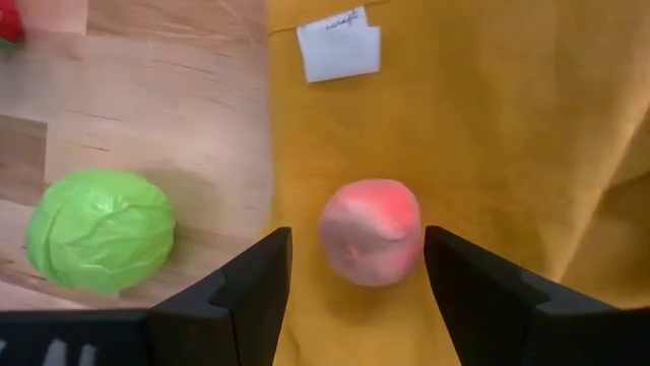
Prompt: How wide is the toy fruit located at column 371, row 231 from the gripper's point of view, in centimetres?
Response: Just about 3.1 cm.

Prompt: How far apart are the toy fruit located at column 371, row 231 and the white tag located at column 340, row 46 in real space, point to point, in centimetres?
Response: The distance is about 6.2 cm.

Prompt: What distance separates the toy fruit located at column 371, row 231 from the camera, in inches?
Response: Looks like 3.5 in.

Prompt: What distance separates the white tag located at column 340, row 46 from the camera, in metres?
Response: Approximately 0.108 m.

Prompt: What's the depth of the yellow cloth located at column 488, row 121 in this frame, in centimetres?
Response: The camera is 9.7 cm from the yellow cloth located at column 488, row 121.

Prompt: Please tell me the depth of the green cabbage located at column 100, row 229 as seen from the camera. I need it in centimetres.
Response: Depth: 11.3 cm.

